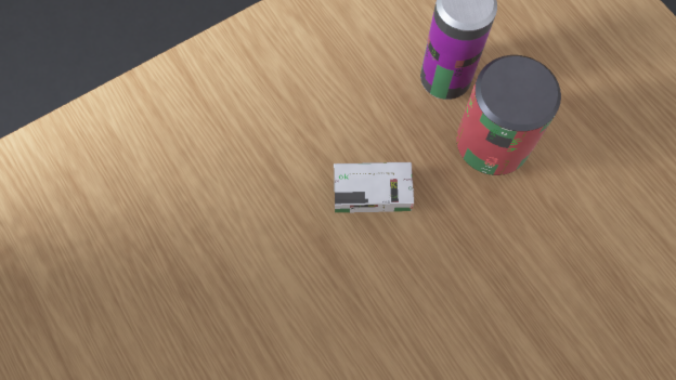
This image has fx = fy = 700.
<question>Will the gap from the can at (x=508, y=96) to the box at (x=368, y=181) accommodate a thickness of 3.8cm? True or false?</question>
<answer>true</answer>
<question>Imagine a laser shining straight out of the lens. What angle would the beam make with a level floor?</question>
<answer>70 deg</answer>
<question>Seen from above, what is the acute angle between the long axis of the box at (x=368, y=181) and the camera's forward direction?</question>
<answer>89 deg</answer>
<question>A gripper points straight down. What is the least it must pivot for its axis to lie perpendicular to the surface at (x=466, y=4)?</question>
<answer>0 deg</answer>
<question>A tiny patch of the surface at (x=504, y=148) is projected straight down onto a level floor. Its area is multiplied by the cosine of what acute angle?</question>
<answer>90 deg</answer>
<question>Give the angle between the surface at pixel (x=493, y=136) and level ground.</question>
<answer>90 deg</answer>
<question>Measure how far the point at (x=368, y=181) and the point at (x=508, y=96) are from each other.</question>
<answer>15.1cm</answer>
